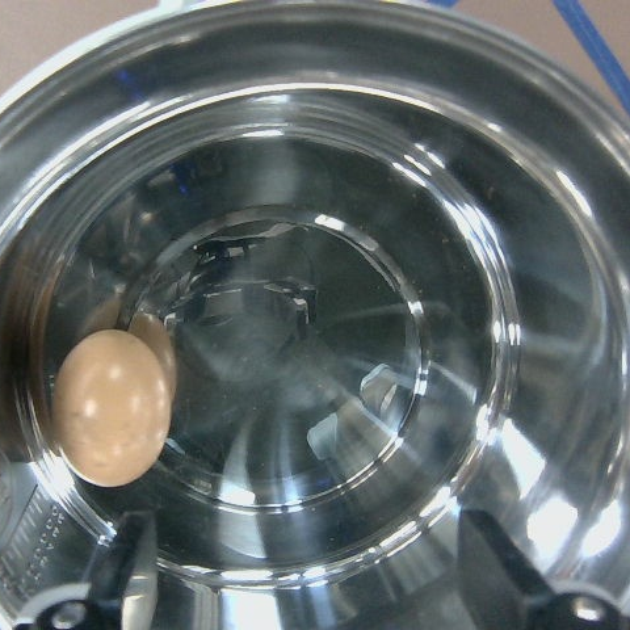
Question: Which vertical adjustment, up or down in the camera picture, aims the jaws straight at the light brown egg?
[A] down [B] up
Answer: B

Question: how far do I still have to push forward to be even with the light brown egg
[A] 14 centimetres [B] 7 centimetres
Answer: B

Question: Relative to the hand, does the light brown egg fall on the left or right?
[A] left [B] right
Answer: A

